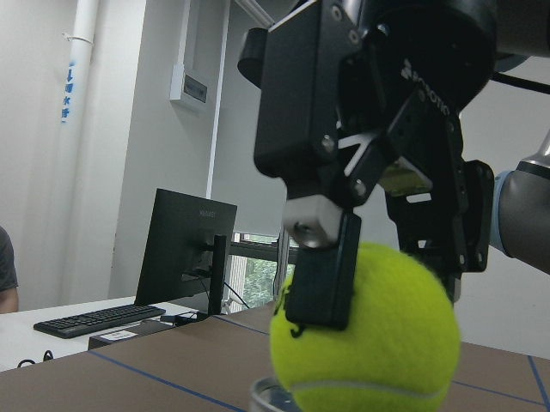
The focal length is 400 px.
[request] How much distance separates the camera from pixel 378,145? Answer in a sentence.
[reply] Pixel 378,145 is at a depth of 0.14m.
[request] From where this photo was taken, how far away is the held ball seen at 366,335? Answer in a sentence.
[reply] The held ball seen at 366,335 appears at a camera distance of 0.12m.
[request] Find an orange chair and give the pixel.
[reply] I can't see the orange chair here.
[request] Who is nearer to the camera, pixel 282,358 or pixel 159,118? Answer in a sentence.
[reply] Between pixel 282,358 and pixel 159,118, the one that comes first in depth is pixel 282,358.
